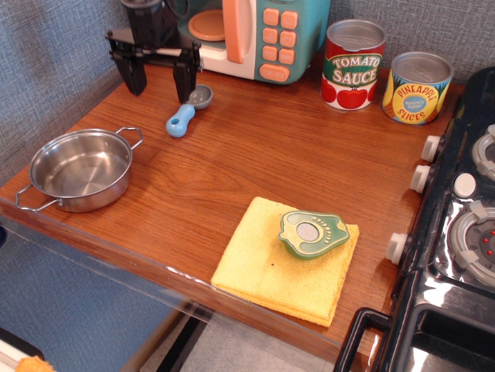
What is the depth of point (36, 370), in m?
0.262
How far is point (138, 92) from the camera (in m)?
0.518
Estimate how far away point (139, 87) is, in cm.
52.0
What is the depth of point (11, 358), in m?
0.267
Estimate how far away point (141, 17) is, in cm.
44.0
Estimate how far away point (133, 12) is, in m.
0.439
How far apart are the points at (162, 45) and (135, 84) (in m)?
0.067
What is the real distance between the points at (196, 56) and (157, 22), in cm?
4.9
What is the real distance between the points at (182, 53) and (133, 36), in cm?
5.0
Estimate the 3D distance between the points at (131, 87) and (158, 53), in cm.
5.1
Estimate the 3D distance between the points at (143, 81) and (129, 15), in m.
0.095
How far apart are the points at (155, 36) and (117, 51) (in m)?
0.056
